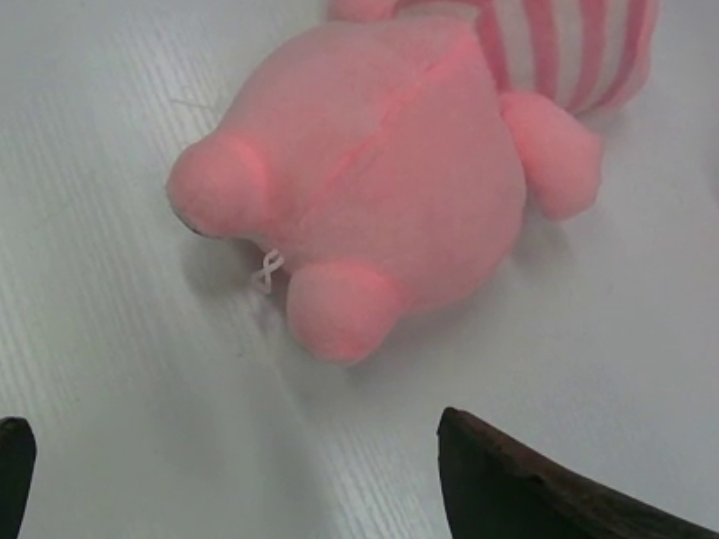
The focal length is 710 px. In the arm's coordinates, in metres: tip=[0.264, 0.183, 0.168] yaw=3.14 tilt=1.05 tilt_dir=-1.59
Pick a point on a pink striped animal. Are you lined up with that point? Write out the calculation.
Pink striped animal: pixel (397, 175)
Going straight down, the gripper lands at: (239, 449)
Offset right in the picture: about 0.053 m
Offset up in the picture: about 0.085 m
Picture right, in the arm's axes = (cos(yaw), sin(yaw)) = (cos(3.14), sin(3.14)) = (-1.000, 0.002)
Picture up, in the arm's axes = (-sin(yaw), cos(yaw)) = (-0.002, -1.000)
Move = offset right * picture right + offset up * picture up = 0.053 * (-1.000, 0.002) + 0.085 * (-0.002, -1.000) = (-0.053, -0.085) m
New position = tip + move = (0.264, 0.183) + (-0.053, -0.085) = (0.211, 0.098) m
Length of the move = sqrt((-0.053)^2 + (-0.085)^2) = 0.100 m
Lined up (within 0.02 m)? 0.100 >= 0.02, so no
